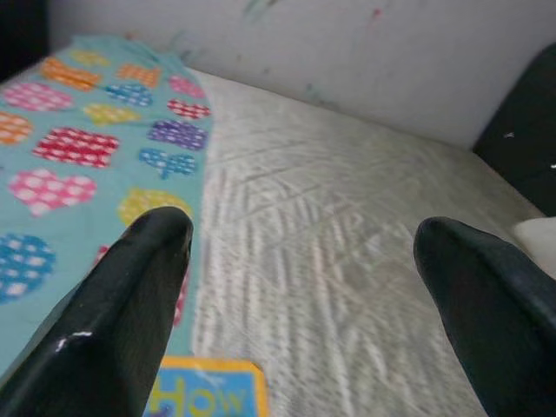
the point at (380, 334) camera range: 570 millimeters
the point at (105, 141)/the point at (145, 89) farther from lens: the point at (145, 89)
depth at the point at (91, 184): 634 millimeters
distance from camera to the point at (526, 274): 67 millimeters
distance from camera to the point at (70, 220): 556 millimeters
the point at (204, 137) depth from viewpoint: 920 millimeters
